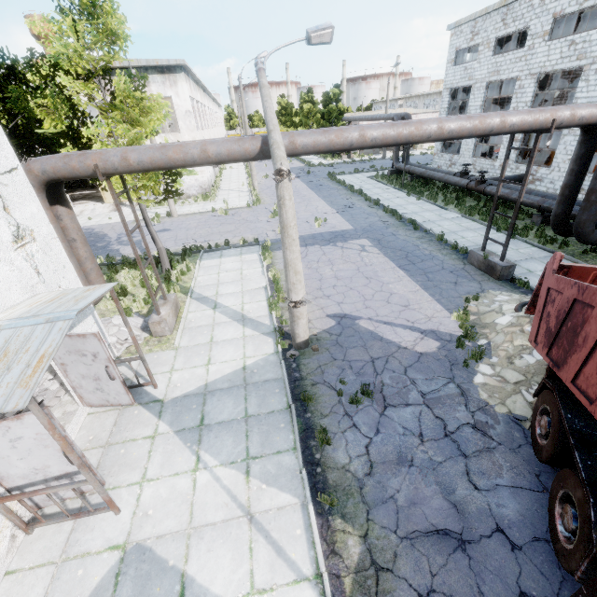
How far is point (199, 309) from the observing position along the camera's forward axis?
35.9ft

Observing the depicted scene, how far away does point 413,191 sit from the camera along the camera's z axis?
75.0 ft

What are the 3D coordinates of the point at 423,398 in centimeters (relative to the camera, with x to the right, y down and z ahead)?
(287, 229, 683)

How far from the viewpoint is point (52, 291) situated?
6.23m

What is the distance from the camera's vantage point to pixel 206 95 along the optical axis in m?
41.8

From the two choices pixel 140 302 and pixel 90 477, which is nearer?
pixel 90 477

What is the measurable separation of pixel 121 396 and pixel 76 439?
1181 mm

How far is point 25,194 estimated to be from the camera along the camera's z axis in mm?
6332

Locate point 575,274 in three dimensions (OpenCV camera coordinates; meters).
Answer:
(5.50, -0.47, 5.94)

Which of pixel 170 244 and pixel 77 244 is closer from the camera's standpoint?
pixel 77 244

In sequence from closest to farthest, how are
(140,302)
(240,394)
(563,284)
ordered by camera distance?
(563,284), (240,394), (140,302)

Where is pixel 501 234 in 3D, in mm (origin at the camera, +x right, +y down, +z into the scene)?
(10057, -3167, 14797)

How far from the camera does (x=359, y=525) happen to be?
190 inches

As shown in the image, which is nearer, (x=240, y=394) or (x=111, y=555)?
(x=111, y=555)

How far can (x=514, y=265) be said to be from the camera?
10.8m

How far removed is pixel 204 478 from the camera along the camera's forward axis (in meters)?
5.66

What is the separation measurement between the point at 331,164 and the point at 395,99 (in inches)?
2079

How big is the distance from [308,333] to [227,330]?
283cm

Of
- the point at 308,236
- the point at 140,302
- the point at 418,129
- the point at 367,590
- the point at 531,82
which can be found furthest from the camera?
the point at 531,82

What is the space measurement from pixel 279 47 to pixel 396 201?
49.1 feet

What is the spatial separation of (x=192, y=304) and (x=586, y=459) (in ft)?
35.6

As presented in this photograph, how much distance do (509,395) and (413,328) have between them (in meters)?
2.97

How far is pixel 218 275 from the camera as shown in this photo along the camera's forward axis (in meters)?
13.2
